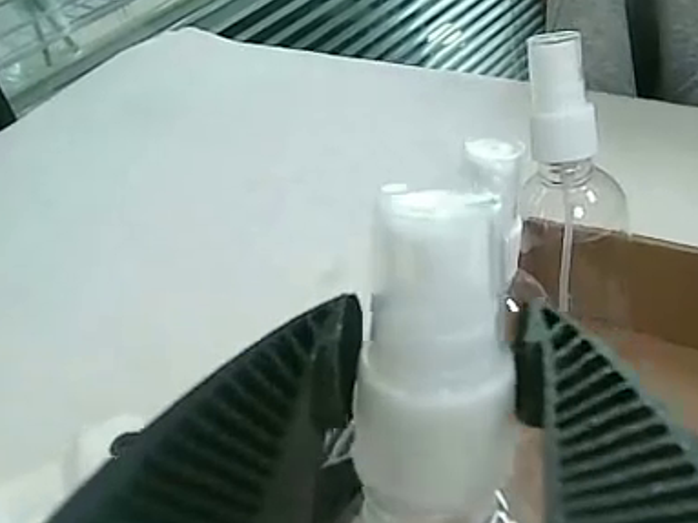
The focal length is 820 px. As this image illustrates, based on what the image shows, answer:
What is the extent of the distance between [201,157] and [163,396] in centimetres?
22.4

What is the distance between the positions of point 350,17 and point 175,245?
642 millimetres

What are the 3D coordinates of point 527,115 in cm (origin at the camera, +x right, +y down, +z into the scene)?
(11.3, -9.2, 50.7)

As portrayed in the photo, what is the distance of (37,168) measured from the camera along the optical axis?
0.61m

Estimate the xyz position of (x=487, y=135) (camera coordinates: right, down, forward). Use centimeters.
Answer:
(8.5, -7.7, 49.7)

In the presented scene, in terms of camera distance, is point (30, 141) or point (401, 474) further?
point (30, 141)

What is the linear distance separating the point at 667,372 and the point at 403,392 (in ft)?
0.79

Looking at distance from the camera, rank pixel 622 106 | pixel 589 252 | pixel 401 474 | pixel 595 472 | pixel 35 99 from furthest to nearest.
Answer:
pixel 35 99 → pixel 622 106 → pixel 589 252 → pixel 401 474 → pixel 595 472

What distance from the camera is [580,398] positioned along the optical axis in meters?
0.10

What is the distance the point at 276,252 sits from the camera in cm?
46.0

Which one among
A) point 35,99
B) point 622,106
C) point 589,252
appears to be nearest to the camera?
point 589,252

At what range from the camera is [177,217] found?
1.688 feet

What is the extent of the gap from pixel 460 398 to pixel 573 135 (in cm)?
16.4

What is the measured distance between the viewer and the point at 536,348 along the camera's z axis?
11.6cm

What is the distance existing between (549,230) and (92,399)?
0.24 metres

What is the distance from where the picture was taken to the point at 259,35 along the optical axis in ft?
3.11

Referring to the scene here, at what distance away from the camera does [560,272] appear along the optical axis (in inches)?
11.60

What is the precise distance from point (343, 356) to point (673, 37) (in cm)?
43.4

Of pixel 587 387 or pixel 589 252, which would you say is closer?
pixel 587 387

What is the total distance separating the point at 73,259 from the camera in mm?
507

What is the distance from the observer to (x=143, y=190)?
0.55 metres

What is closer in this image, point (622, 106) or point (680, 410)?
point (680, 410)

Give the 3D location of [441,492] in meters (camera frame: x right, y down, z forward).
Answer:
(0.014, 0.035, 0.129)
